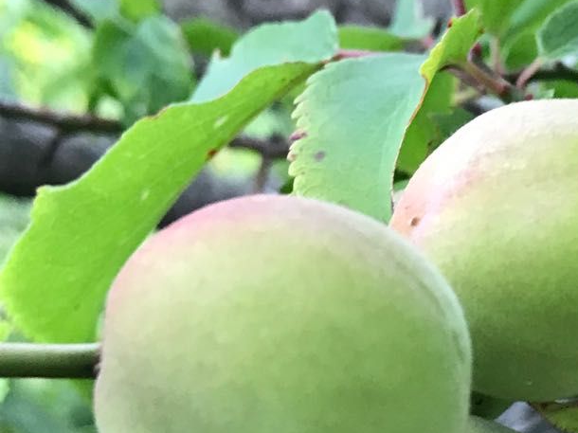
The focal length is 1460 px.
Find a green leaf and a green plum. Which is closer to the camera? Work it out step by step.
Green leaf: at (365, 121), depth ~ 18.9 cm
Green plum: at (282, 379), depth ~ 13.8 cm
Compare the depths: 13.8 < 18.9
Closer: green plum
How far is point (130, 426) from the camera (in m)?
0.143
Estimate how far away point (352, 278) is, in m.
0.141
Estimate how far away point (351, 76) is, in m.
0.196
